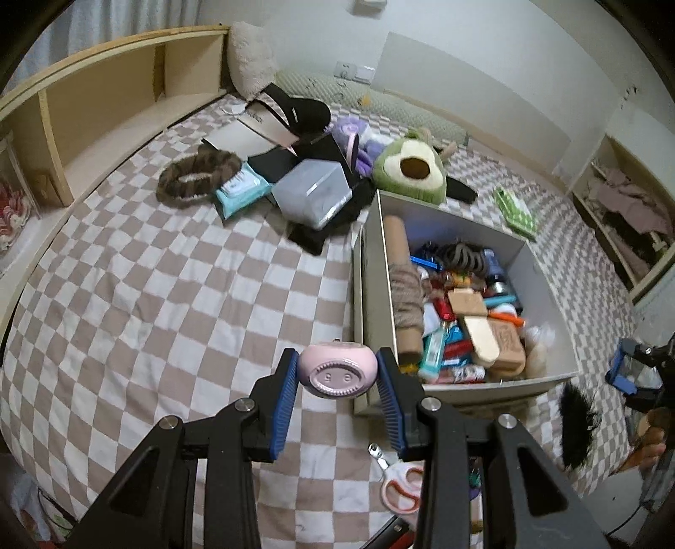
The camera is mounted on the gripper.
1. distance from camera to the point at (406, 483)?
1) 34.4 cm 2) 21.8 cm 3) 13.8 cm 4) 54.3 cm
2
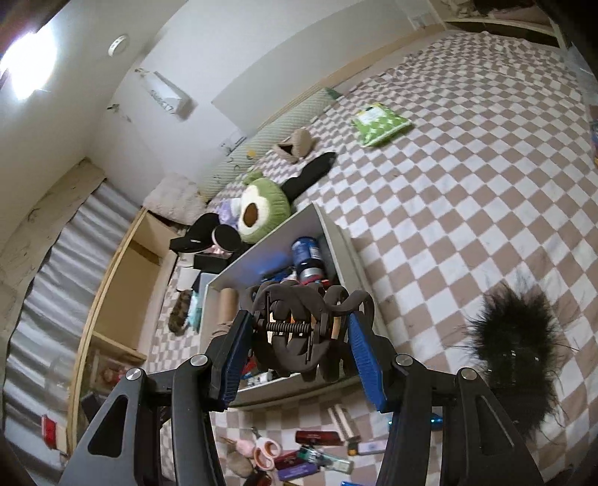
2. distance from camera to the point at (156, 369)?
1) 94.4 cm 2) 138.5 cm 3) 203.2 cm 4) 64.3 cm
4
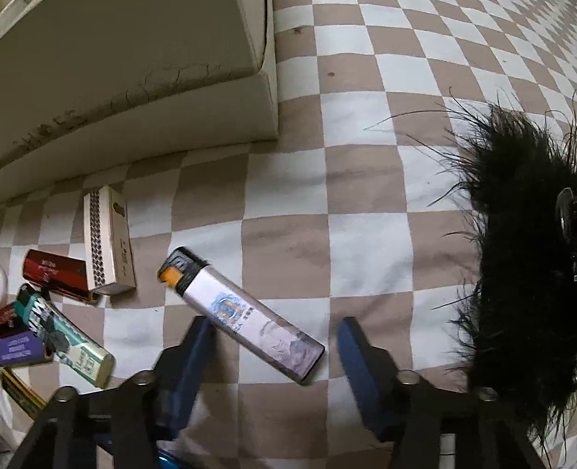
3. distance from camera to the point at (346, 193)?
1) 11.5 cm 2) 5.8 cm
1
